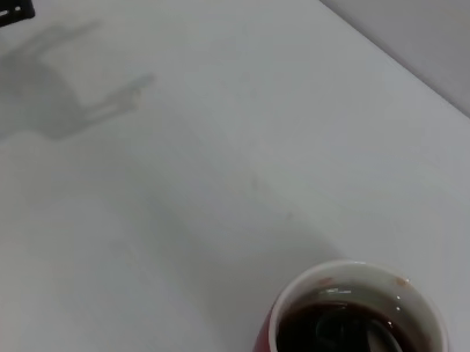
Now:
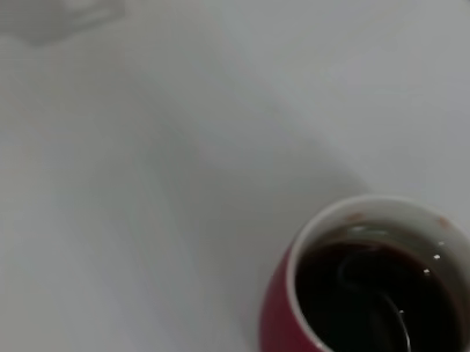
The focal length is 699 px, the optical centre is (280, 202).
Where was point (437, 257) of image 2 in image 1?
[397, 311]
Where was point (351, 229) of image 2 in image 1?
[323, 292]
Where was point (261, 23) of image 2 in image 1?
[247, 112]
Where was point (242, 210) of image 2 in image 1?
[234, 276]
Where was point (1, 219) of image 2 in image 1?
[24, 292]
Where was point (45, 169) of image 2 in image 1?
[61, 247]
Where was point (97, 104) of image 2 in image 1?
[106, 188]
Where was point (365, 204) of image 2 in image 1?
[334, 269]
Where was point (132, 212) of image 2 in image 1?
[137, 282]
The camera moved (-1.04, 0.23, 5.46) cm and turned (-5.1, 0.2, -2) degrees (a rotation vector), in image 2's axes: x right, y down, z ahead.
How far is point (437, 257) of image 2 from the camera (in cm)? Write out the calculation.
Match in image 1: (397, 311)
Lens distortion: small
Corrected for the turn = (397, 311) rotated by (5.1, -0.2, 2) degrees = (391, 252)
Disparity in x = 391 - 437 = -46 px
Pixels from centre = 391 - 280 = 111 px
Depth = (focal length × move right - pixels from centre × move ahead) / disparity = (699 × (-1.04) - 111 × 5.46) / (-46) = (-726.96 - 606.06) / (-46) = -1333.02 / (-46) = 29.0 cm
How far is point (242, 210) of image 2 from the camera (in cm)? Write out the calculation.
Match in image 1: (234, 276)
Lens distortion: small
Corrected for the turn = (234, 276) rotated by (5.1, -0.2, 2) degrees = (230, 212)
Disparity in x = 230 - 242 = -12 px
Pixels from centre = 230 - 280 = -50 px
Depth = (focal length × move right - pixels from centre × move ahead) / disparity = (699 × (-1.04) - (-50) × 5.46) / (-12) = (-726.96 - (-273)) / (-12) = -453.96 / (-12) = 37.8 cm
